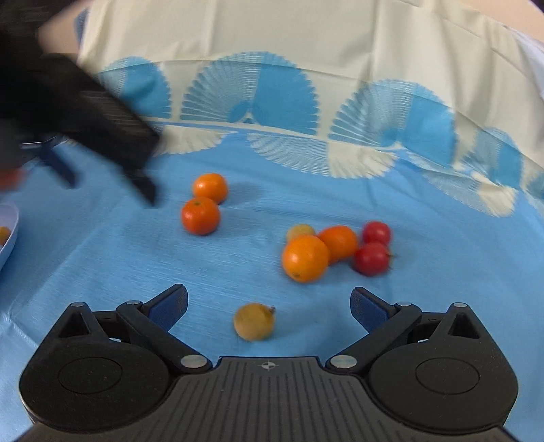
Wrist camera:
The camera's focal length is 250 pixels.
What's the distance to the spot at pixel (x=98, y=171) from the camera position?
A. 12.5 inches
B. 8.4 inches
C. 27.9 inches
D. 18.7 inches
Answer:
A.
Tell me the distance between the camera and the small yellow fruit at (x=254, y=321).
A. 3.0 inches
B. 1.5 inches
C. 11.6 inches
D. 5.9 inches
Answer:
D.
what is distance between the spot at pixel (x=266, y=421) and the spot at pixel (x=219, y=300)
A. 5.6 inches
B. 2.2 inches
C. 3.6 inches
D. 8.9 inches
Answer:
A.
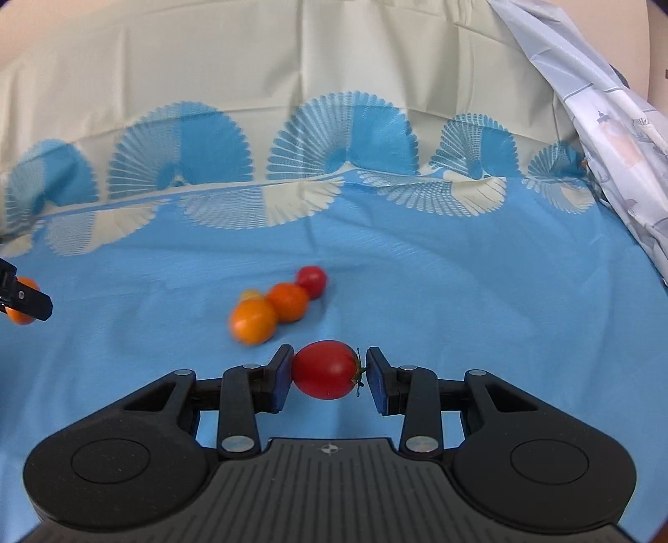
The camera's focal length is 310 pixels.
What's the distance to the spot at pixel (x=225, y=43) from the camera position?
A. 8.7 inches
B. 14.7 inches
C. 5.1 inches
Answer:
B.
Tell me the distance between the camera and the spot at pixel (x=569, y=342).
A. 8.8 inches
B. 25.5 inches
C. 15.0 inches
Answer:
A.
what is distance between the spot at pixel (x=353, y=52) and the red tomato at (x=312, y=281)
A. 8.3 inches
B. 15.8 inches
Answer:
B.
